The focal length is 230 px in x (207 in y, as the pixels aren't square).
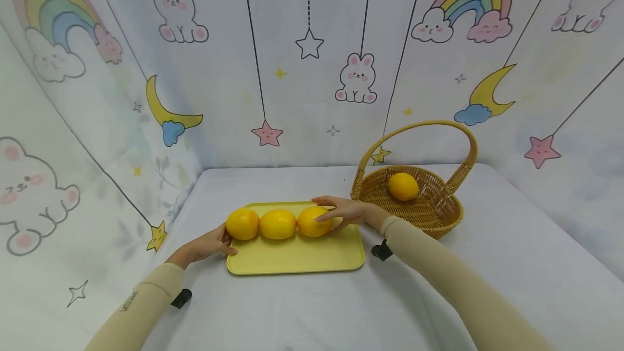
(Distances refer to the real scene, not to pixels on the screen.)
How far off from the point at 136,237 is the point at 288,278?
32.6cm

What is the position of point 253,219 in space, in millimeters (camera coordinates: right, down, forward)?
(-131, 112, 527)

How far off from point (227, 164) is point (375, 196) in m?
0.511

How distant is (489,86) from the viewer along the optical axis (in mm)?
646

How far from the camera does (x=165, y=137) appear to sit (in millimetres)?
617

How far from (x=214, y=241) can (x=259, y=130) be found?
15.63 inches

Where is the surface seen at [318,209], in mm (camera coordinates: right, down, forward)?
(20, 93, 561)

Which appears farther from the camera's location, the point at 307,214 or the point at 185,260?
the point at 307,214

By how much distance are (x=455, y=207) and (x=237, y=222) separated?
517 mm

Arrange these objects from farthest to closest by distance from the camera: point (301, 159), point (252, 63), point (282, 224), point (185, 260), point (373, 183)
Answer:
point (301, 159) → point (373, 183) → point (252, 63) → point (282, 224) → point (185, 260)

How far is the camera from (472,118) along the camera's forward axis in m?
0.721

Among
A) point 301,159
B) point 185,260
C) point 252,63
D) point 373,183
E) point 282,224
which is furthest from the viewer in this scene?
point 301,159

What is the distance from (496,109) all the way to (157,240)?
1029 millimetres

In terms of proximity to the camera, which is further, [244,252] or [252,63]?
[252,63]

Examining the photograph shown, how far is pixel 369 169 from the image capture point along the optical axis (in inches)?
26.48

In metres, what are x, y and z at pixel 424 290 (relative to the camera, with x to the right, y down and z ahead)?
(0.229, 0.257, 0.461)

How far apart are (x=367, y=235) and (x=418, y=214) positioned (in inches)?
6.78

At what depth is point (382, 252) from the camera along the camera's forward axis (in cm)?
45.6

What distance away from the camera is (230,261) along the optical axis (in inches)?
20.06

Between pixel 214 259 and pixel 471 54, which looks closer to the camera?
pixel 214 259

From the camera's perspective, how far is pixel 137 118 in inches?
19.88

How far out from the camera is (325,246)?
1.774 ft

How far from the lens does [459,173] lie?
1.816 ft
